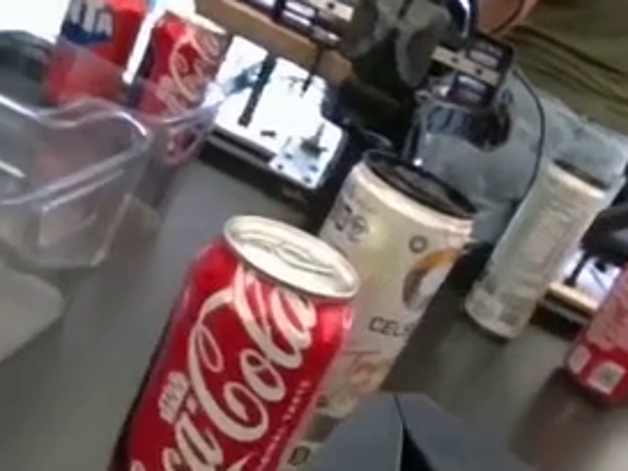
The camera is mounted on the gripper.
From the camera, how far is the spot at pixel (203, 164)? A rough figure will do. 0.67 m
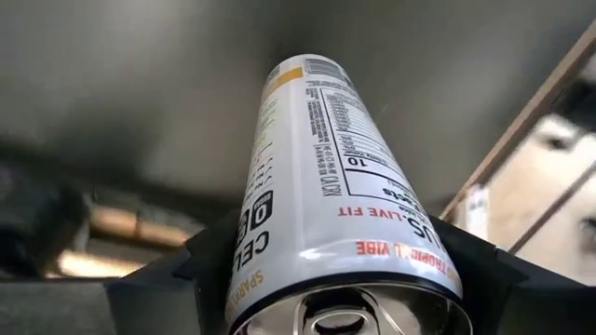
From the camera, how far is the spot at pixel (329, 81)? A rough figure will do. 0.13 m
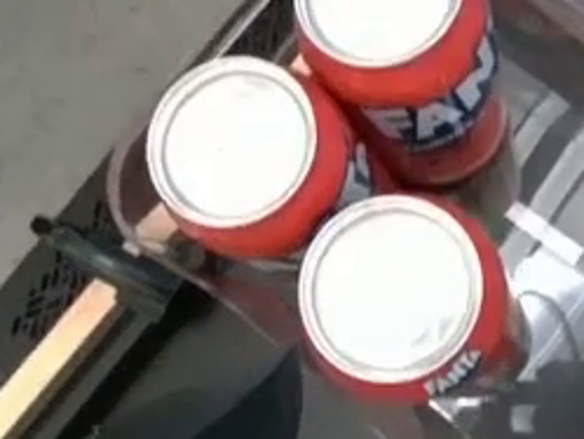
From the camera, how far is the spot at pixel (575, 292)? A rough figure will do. 0.32 m
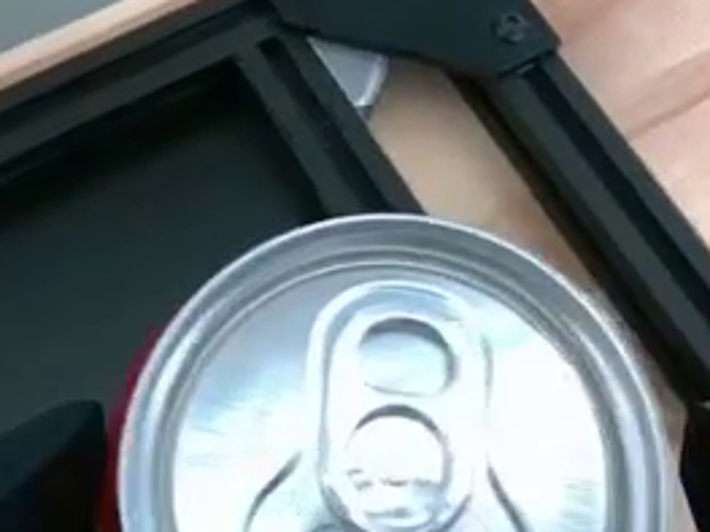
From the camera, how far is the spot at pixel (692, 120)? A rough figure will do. 0.25 m
